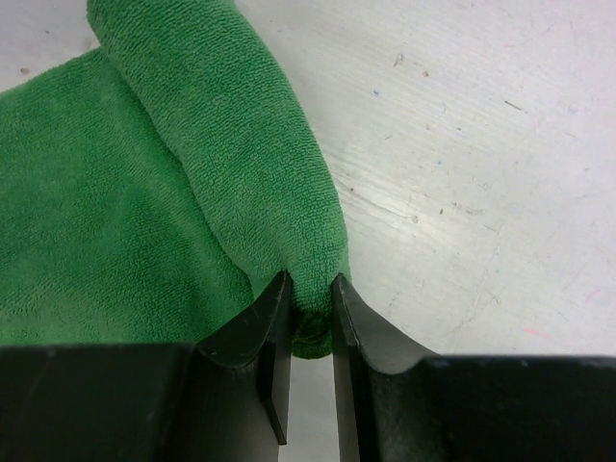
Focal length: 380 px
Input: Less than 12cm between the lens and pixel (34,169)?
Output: No
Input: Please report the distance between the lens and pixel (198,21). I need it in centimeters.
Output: ~13.9cm
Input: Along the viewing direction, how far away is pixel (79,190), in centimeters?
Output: ~15.9cm
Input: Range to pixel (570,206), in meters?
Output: ~0.196m
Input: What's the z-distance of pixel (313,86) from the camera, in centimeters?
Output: ~18.0cm
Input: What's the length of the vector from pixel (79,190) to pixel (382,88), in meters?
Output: ~0.145m
